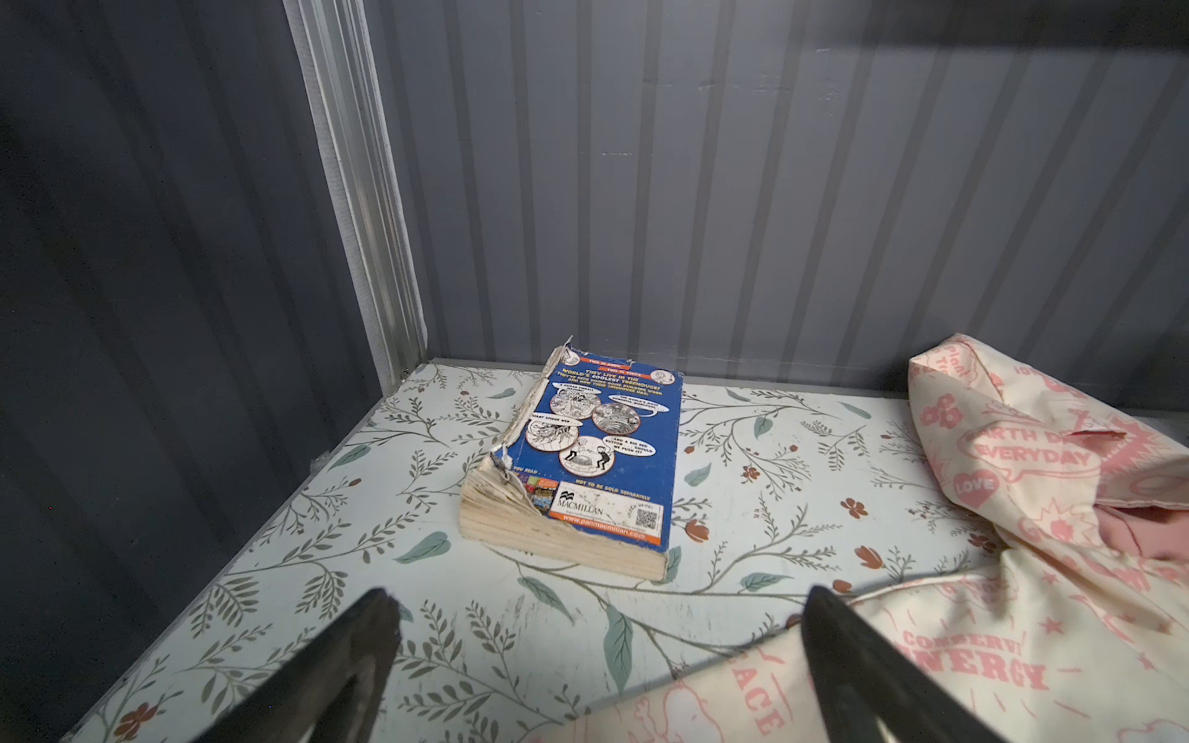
Q: Could you tell me the width of the worn blue book? Tell me briefly.
A: Maybe 124 millimeters.
Q: Estimate the true distance between the worn blue book at (584,455) and the fabric at (1050,636). Tell me briefly.
A: Estimated: 259 millimeters.
